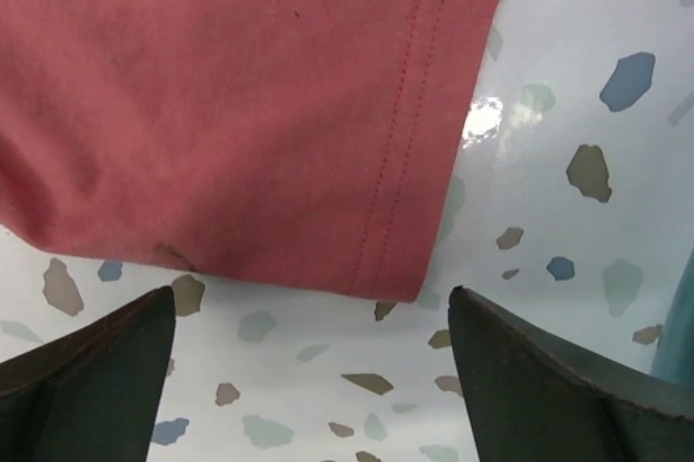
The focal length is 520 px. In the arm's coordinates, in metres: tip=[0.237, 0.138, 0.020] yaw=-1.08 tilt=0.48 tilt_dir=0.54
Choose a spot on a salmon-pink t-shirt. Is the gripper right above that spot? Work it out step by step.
Salmon-pink t-shirt: at (200, 101)
Where the gripper would land: (312, 283)
Gap right in the image ≈ -0.030 m
Gap up in the image ≈ 0.054 m
Image right, in the arm's axes = (cos(yaw), sin(yaw)) = (cos(-1.08), sin(-1.08)) = (0.471, -0.882)
Image up, in the arm's axes = (-sin(yaw), cos(yaw)) = (0.882, 0.471)
Move = gap right × image right + gap up × image up = -0.030 × (0.471, -0.882) + 0.054 × (0.882, 0.471) = (0.033, 0.052) m
New position = tip + move = (0.237, 0.138) + (0.033, 0.052) = (0.270, 0.190) m
Length of the move = √(0.033² + 0.052²) = 0.062 m
Lined up (within 0.02 m)? 0.062 ≥ 0.02, so no
